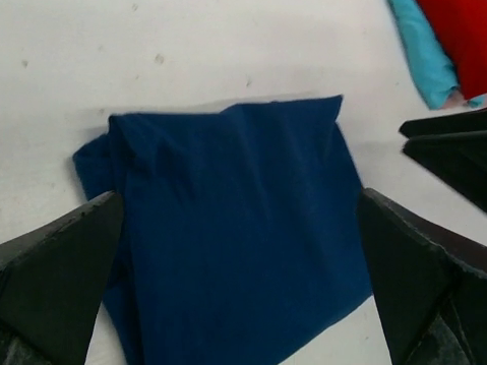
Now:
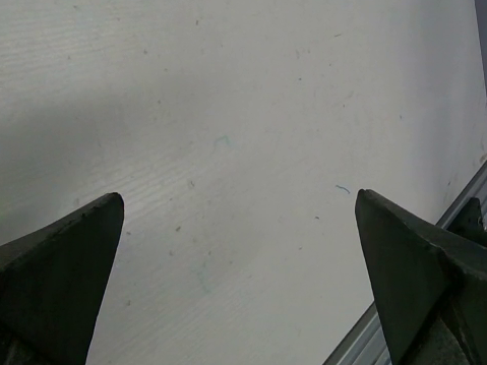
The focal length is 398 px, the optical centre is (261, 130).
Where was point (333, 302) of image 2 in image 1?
out of view
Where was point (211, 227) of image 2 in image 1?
out of view
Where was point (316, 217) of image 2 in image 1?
out of view
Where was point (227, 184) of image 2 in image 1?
out of view
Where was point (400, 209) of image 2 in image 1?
on the gripper
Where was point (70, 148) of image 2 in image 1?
out of view
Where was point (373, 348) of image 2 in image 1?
out of view
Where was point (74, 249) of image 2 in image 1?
on the gripper
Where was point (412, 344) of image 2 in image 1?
on the gripper
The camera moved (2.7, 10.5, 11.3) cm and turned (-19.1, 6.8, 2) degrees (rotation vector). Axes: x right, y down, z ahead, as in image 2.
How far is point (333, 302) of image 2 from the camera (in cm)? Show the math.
In image 1: out of view, so can't triangulate
Depth ≈ 36.3 cm
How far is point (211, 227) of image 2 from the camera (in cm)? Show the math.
In image 1: out of view, so can't triangulate
Depth ≈ 26.7 cm
